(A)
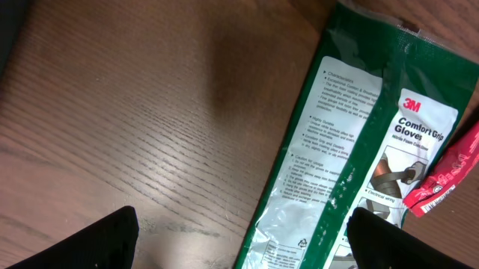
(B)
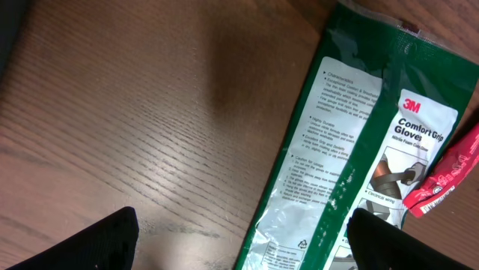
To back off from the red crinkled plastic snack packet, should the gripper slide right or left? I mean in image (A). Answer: left
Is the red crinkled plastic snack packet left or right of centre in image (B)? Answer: right
